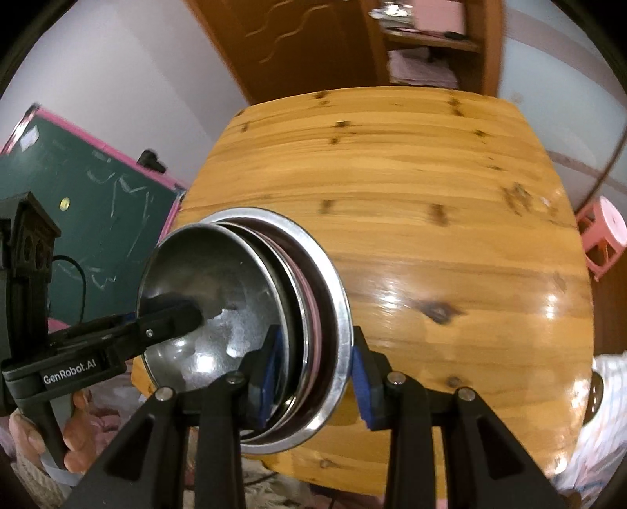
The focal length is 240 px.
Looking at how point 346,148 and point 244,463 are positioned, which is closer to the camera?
point 244,463

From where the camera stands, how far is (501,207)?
22.5 centimetres

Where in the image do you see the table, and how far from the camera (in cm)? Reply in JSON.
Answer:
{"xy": [431, 196], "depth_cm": 25.8}

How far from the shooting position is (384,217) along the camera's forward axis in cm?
26.6

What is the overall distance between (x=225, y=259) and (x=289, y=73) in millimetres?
1503

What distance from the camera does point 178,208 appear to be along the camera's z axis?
0.633 metres

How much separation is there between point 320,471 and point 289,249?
0.735 ft

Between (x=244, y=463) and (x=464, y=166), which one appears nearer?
(x=244, y=463)

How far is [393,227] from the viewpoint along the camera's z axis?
25.8 centimetres

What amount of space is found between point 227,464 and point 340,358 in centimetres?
7.7

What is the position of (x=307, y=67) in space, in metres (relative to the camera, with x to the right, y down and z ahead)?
(-0.037, -1.174, 1.026)

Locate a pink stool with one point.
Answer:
(604, 231)

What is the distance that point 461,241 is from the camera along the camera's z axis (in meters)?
0.228

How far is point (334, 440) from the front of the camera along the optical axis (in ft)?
0.629

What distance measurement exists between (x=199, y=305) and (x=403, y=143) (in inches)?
13.17

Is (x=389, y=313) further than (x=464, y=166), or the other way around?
(x=464, y=166)

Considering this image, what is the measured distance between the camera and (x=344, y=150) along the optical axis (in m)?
0.326

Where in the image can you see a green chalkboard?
(98,196)

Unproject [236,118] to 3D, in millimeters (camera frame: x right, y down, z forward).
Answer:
(-189, -369, 479)

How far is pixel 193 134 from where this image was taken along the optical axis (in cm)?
95.6
